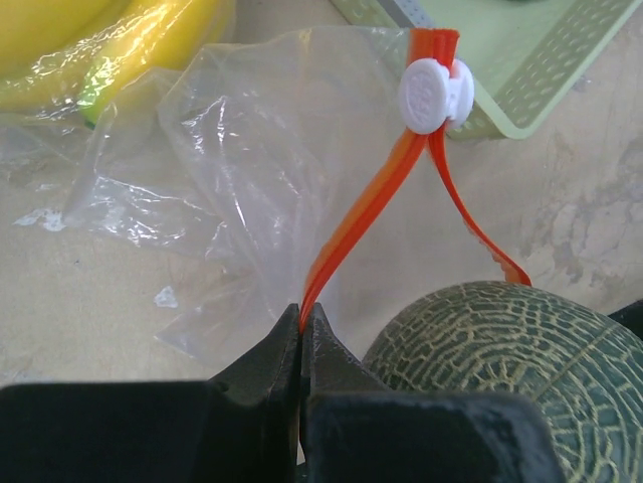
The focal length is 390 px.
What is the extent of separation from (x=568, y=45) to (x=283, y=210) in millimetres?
262

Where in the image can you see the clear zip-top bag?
(252, 151)

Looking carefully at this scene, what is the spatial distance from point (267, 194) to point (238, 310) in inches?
3.72

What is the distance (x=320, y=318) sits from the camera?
5.03 inches

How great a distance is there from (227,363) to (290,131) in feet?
0.627

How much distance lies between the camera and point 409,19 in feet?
0.772

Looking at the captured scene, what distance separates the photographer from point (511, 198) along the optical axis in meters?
0.368

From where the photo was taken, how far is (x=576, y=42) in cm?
30.3

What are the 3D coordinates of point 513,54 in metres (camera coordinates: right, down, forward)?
(0.168, -0.170, 0.347)

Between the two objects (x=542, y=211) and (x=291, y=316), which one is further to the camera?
(x=542, y=211)

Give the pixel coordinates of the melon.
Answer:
(502, 352)

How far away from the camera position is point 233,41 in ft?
0.939

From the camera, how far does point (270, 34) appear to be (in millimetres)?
294

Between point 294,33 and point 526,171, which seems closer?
point 294,33

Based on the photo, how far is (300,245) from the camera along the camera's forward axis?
0.315 meters

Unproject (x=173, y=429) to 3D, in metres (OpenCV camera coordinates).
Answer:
(-0.013, 0.015, 0.032)

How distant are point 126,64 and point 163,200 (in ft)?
0.366

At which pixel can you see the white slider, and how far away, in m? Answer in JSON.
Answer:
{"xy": [434, 93], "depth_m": 0.098}

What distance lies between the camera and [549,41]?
0.340m

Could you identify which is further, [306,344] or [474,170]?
[474,170]
